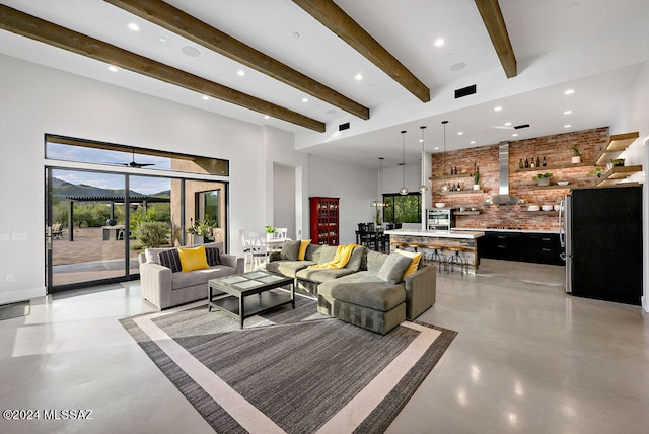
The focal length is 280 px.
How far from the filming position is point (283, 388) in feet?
7.43

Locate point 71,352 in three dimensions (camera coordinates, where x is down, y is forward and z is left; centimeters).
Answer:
(137, 286, 256)

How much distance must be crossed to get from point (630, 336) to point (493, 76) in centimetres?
425

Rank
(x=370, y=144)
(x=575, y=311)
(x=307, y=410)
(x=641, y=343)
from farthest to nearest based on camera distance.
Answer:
1. (x=370, y=144)
2. (x=575, y=311)
3. (x=641, y=343)
4. (x=307, y=410)

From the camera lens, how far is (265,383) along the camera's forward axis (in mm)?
2334

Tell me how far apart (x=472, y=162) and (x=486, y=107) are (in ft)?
12.7

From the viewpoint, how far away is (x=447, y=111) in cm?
556

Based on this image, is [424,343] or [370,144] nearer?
[424,343]

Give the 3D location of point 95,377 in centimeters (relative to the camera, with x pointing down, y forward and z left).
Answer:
(138, 242, 196)

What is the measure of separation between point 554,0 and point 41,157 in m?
7.74

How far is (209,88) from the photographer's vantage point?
5367 mm

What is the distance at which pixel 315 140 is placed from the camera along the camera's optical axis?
817 centimetres

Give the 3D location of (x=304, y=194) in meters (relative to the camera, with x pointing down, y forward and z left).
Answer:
(-0.74, 9.17, 0.64)

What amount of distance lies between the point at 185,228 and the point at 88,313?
2938mm

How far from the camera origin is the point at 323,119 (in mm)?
7594

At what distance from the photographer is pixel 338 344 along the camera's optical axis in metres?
3.02

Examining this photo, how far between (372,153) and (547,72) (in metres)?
5.41

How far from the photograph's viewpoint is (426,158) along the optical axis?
9.30 metres

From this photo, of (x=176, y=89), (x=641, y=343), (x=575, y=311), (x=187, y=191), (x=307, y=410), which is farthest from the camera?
(x=187, y=191)

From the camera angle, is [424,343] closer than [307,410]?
No

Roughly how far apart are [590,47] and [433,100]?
233 cm

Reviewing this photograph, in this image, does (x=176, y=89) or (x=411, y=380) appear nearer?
(x=411, y=380)

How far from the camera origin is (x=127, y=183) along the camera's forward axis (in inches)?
228
